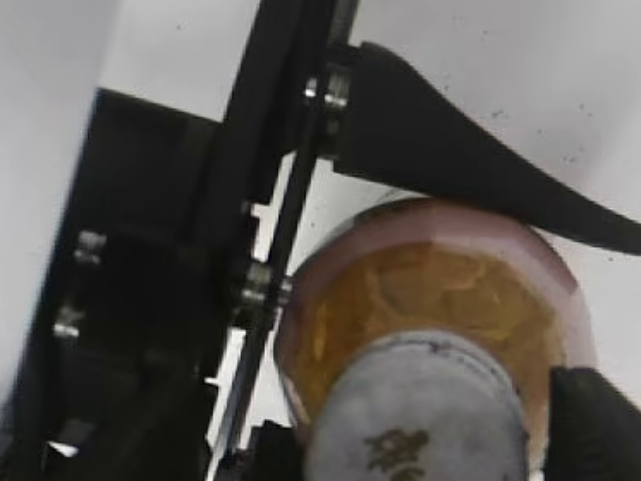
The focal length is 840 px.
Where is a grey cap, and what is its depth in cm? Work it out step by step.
Location: (418, 447)
Edge pixels: (306, 457), (525, 457)
Size in the image = 525 - 306 = 219 px
Real size ≈ 3.0 cm
Depth = focal length * real size / size in the image = 840 * 3.0 / 219 = 11.5 cm
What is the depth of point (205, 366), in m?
0.154
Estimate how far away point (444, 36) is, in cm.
31.3
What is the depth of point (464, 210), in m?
0.169
